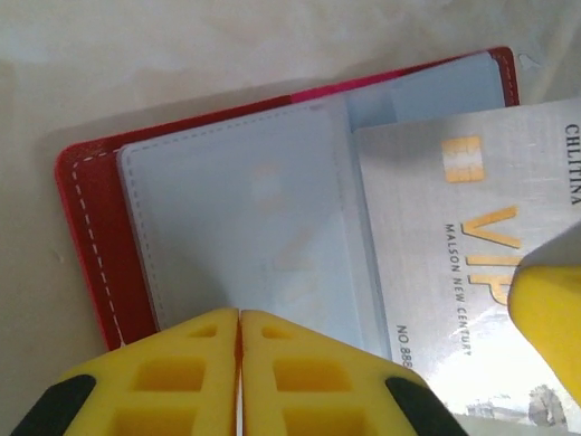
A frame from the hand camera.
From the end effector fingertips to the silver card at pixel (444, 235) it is 5 cm.
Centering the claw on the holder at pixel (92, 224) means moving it 3 cm to the left and 2 cm up.
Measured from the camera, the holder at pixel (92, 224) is 9 cm away.
